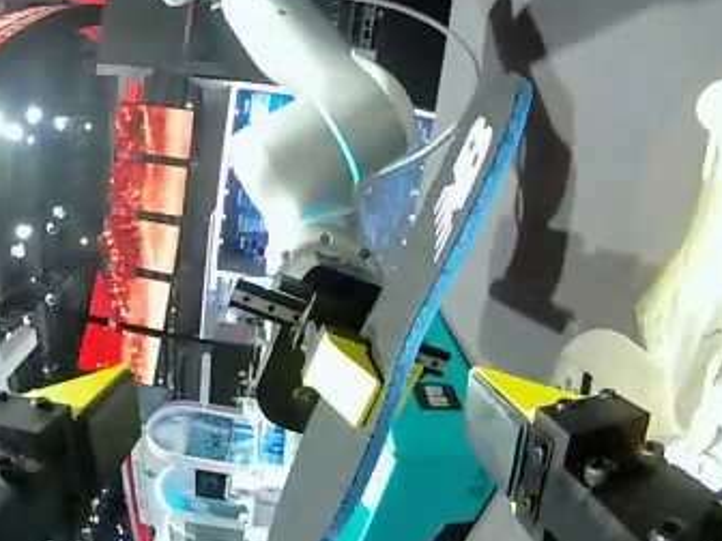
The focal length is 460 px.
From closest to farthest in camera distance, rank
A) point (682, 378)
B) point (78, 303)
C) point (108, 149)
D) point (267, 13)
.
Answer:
point (682, 378) → point (267, 13) → point (108, 149) → point (78, 303)

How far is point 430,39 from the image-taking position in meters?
2.121

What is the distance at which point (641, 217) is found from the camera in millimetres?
326

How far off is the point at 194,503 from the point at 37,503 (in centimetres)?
567.2

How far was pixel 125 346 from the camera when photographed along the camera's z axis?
6.025 m

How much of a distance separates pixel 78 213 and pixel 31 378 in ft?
8.313

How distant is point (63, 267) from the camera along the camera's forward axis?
5.596m

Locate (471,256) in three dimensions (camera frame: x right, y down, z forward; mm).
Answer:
(166, -19, 670)

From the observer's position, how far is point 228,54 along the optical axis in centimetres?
214.0

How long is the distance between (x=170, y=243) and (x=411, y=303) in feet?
20.459

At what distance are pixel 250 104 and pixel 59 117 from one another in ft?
8.417

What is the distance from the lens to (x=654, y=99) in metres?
0.304

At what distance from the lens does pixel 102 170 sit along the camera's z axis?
17.718 feet

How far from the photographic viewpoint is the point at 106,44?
183.1cm

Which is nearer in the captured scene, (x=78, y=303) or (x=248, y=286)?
(x=248, y=286)

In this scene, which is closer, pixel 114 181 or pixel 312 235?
pixel 312 235

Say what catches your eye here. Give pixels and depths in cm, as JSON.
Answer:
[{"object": "insole", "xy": [424, 282], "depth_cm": 16.4}]

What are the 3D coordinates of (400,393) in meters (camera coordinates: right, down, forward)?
(0.015, 0.045, 0.160)
